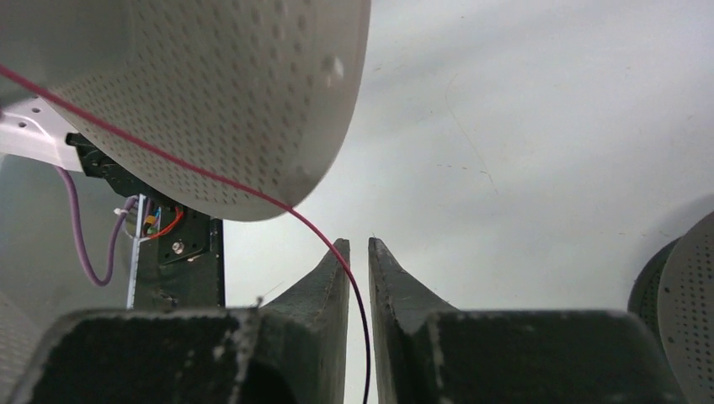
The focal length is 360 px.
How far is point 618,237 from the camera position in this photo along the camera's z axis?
30.4cm

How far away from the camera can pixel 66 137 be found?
1.117 feet

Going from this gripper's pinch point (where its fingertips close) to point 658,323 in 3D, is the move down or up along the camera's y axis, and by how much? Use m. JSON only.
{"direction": "down", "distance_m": 0.057}

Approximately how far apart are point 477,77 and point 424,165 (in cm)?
12.6

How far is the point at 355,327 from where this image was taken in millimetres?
344

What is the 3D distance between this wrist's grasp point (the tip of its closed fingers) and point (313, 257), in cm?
24.7

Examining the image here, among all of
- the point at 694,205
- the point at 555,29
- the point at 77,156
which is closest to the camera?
the point at 694,205

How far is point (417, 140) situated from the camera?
408mm

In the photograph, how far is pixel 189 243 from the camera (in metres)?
0.44

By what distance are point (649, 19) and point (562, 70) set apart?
4.05 inches

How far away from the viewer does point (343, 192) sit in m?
0.41

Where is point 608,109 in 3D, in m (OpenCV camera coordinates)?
(0.245, -0.092, 0.354)

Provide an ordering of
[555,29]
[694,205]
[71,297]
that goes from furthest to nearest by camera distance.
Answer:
[71,297] → [555,29] → [694,205]

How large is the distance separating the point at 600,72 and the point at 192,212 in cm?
49.3

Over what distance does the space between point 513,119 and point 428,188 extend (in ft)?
0.38

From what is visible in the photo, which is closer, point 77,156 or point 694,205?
point 694,205

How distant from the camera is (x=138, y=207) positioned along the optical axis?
1.675 feet

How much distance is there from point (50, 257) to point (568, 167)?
68.2cm

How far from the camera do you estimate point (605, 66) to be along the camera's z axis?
373 mm

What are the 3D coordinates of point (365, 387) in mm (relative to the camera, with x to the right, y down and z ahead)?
(5, 162, 317)

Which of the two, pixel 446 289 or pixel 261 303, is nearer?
pixel 446 289

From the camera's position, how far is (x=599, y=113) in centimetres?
35.5

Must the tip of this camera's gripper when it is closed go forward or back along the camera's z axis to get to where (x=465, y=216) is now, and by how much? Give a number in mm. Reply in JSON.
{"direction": "forward", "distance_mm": 204}

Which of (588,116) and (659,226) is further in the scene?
(588,116)

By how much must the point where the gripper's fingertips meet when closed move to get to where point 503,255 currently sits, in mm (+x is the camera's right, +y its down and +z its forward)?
(131, 30, 178)

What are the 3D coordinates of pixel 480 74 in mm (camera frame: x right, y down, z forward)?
(140, -150, 419)

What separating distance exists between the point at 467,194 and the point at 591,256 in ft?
0.39
